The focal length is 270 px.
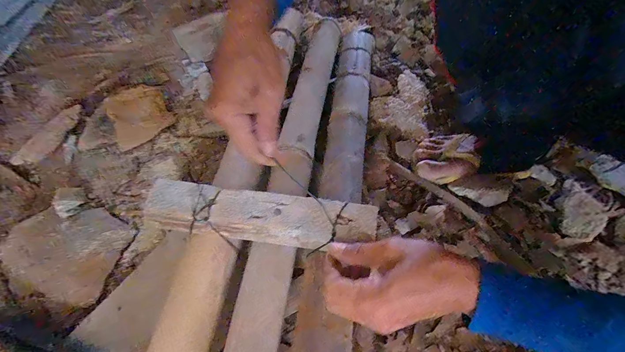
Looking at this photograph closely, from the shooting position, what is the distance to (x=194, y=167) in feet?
1.695

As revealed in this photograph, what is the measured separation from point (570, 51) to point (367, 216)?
0.536 m

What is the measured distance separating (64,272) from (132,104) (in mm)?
339

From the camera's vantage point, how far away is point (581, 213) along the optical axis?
1.630 ft

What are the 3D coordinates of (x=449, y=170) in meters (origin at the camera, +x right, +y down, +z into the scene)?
(0.244, -0.010, 0.484)

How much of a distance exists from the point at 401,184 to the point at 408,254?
0.287 m

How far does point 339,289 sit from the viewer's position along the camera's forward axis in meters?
0.239

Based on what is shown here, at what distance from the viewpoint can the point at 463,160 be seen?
478mm

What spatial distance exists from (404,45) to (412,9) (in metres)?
0.161

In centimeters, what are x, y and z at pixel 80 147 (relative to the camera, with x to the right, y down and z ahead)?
(-45.8, -5.6, 53.8)

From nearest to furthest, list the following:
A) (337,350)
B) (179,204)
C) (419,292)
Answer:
1. (419,292)
2. (337,350)
3. (179,204)

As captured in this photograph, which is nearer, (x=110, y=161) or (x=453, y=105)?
(x=110, y=161)

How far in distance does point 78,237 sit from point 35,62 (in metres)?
0.589

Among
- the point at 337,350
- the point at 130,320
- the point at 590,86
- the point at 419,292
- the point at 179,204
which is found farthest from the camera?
the point at 590,86

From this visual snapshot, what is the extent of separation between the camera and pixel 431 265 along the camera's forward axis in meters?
0.227

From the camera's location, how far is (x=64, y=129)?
0.557 m

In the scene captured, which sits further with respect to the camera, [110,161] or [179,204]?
[110,161]

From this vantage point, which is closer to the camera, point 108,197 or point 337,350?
point 337,350

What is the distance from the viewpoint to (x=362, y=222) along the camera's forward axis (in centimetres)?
30.5

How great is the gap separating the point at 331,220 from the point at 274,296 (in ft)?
0.360

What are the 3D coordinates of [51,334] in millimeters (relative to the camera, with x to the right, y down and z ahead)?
(-355, 215, 370)

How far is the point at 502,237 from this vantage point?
0.467 m

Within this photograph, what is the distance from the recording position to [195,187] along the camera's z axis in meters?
0.326
